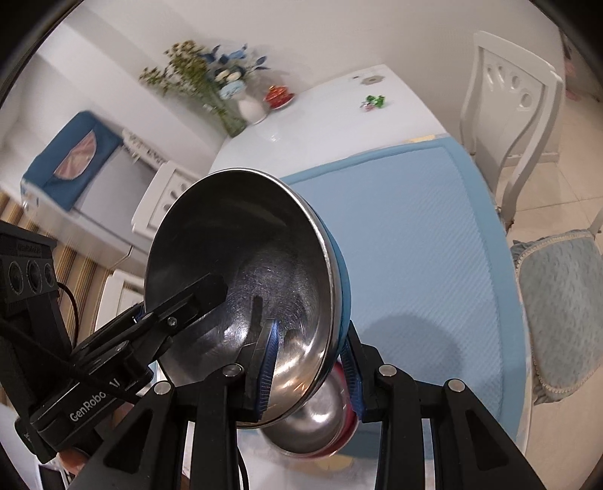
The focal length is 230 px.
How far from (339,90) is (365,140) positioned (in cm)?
39.1

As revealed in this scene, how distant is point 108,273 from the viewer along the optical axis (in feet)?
4.104

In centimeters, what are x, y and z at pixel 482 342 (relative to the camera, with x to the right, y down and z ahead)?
(20.4, 8.5, 19.5)

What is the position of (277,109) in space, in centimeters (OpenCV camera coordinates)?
(-11.0, -66.2, 80.8)

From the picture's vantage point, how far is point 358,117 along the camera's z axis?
1.658 feet

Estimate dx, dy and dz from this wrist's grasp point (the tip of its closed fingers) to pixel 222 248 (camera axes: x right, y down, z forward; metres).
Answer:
(-0.050, -0.048, 0.004)

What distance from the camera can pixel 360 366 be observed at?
76 millimetres

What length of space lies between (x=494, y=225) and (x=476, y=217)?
0.030 meters

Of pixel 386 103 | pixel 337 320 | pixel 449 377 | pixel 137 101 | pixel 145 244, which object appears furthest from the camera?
pixel 145 244

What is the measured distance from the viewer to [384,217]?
1.099ft

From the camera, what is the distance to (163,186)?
73.7 cm

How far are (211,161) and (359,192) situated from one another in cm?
82.0

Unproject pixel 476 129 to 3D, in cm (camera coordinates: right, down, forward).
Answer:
(58.6, -46.6, 51.5)

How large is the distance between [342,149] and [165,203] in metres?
0.658

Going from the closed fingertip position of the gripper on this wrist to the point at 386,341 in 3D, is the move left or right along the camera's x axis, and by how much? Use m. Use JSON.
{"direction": "right", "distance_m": 0.100}

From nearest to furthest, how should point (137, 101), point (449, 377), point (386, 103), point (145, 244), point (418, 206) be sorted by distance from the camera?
point (449, 377) < point (418, 206) < point (386, 103) < point (137, 101) < point (145, 244)

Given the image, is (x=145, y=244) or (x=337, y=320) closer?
(x=337, y=320)

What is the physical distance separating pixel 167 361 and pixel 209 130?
1054 millimetres

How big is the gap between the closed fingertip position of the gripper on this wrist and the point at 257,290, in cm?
3.7

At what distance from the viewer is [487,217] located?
245 millimetres

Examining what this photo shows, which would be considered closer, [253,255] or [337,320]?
[337,320]

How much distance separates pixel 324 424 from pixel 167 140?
1115 millimetres

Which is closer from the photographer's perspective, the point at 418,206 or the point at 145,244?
the point at 418,206

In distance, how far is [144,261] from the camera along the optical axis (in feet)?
3.427

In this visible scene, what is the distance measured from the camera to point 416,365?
0.227 meters

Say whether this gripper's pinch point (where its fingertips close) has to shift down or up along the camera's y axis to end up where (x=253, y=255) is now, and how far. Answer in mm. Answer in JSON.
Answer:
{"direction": "up", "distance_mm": 43}

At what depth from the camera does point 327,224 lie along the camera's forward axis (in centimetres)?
38.5
